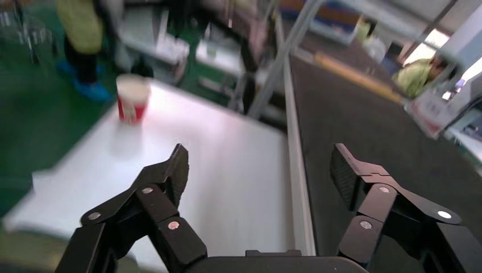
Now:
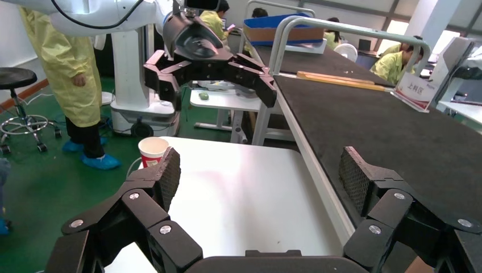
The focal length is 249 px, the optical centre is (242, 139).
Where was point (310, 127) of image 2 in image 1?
[307, 118]
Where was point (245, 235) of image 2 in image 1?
[204, 210]
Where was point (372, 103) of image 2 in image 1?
[382, 111]
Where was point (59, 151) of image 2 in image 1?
[52, 68]
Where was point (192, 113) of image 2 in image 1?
[197, 67]
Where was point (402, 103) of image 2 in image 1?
[412, 121]
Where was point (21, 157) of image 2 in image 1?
[10, 62]
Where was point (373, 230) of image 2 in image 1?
on the gripper
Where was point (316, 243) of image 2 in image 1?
[274, 239]
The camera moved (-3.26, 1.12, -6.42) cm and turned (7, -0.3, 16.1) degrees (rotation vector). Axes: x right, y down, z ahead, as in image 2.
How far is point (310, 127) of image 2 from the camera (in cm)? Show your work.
Same point in image 1: (307, 118)
Lens distortion: small
Without the rotation = (307, 118) rotated by (-7, 0.3, -16.1) degrees = (304, 131)
Shift in x = 304 - 310 = -6 px, too small to triangulate
Estimated depth: about 61.9 cm
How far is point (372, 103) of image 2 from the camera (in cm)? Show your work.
Same point in image 1: (382, 111)
Lens distortion: small
Without the rotation = (382, 111) rotated by (-7, 0.3, -16.1) degrees = (373, 104)
Shift in x = 373 - 372 = 1 px, too small to triangulate
Estimated depth: about 83.1 cm
